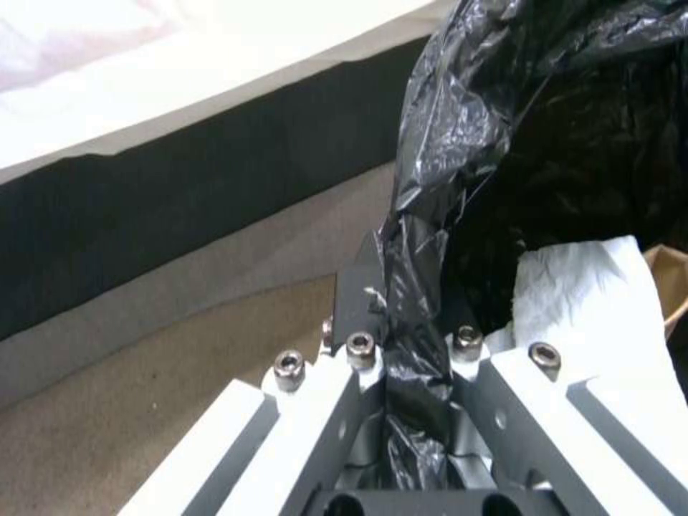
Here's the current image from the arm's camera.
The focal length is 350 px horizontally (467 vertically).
Query: How far is the spot at <173, 334> from me, looking through this camera?
Result: 552 mm
Query: Next, the distance between the spot at <330, 240> and the spot at <94, 220>.
Result: 300 mm
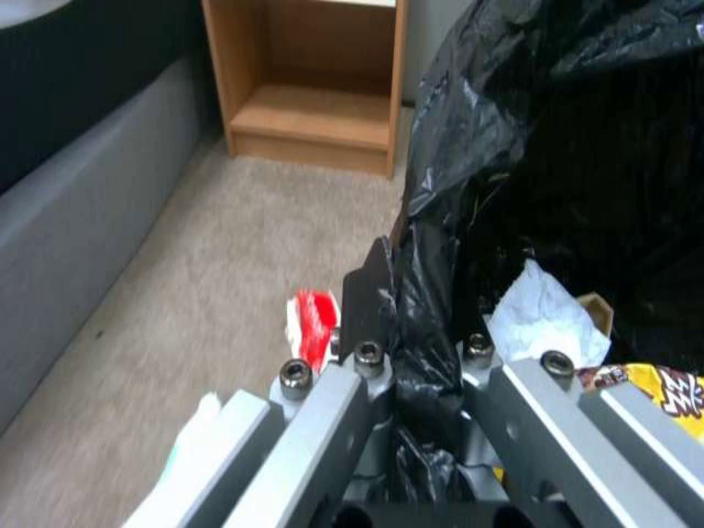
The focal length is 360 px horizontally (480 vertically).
Query: How far is the spot at <290, 61> from me, looking through this camera?
Result: 1000 mm
Query: Next, the distance between the spot at <127, 194> and the spot at <304, 342>.
Result: 378 mm
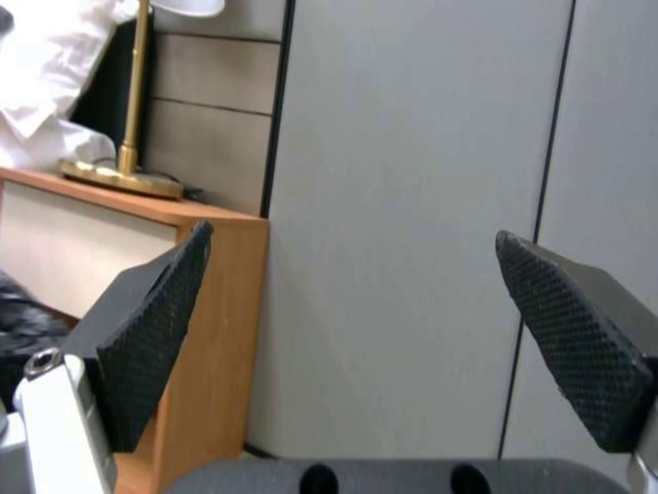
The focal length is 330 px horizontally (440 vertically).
Query: How far is the spot at <283, 211> from me, looking through this camera?
Result: 753 mm
Query: Next, the distance between the spot at <451, 105> and the spot at <482, 46>.
Result: 97 mm
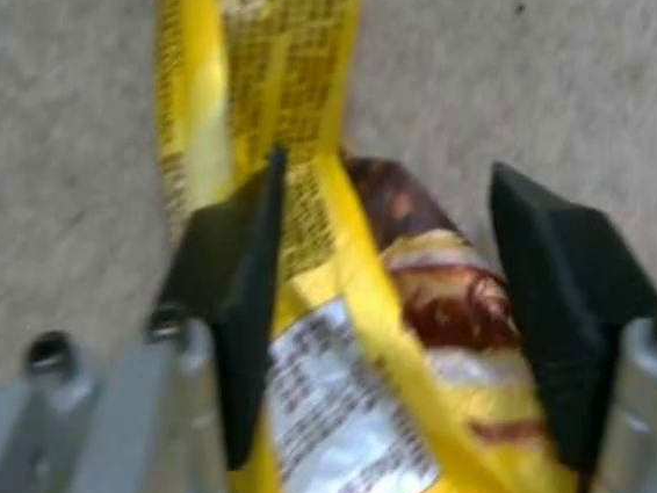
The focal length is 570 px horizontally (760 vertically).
Query: How far is the spot at <448, 356> from me, looking through this camera?
Result: 120 mm
Query: Next, the distance between the spot at <455, 323> and the spot at <448, 356>.
Result: 6 mm
